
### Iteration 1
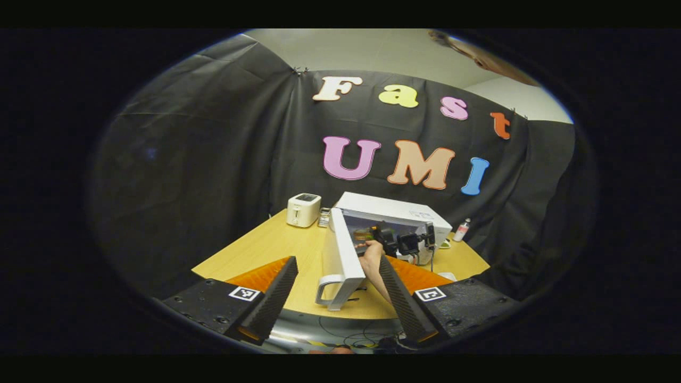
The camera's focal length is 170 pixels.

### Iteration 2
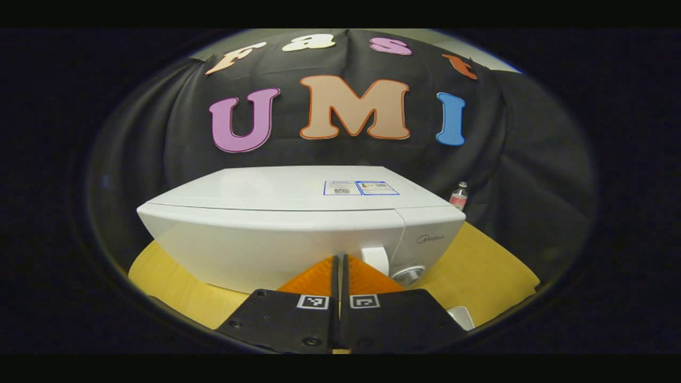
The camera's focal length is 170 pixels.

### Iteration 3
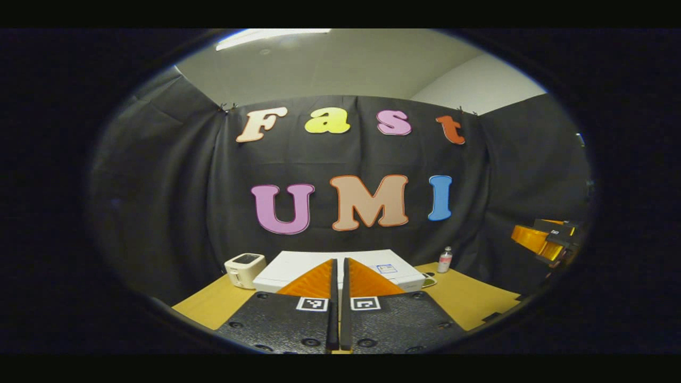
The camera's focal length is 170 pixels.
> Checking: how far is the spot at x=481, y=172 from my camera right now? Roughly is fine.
about 0.67 metres
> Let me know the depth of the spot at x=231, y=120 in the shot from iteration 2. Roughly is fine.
about 0.44 metres
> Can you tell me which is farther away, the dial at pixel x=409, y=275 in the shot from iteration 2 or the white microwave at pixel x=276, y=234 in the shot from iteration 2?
the dial
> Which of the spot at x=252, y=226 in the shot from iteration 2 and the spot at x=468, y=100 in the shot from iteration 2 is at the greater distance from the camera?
the spot at x=468, y=100 in the shot from iteration 2
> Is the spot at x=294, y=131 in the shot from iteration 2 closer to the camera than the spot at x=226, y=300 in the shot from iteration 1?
no
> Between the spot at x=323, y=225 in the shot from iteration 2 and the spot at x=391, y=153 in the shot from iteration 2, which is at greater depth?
the spot at x=391, y=153 in the shot from iteration 2
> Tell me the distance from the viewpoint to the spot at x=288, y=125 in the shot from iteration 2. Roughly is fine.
about 0.48 metres
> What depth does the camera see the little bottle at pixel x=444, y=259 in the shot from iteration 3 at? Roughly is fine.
about 0.55 metres
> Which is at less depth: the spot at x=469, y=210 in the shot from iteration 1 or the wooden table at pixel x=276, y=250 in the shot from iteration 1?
the wooden table at pixel x=276, y=250 in the shot from iteration 1
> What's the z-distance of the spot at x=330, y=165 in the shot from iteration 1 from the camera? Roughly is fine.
about 0.92 metres
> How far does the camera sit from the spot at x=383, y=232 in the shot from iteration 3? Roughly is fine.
about 0.70 metres
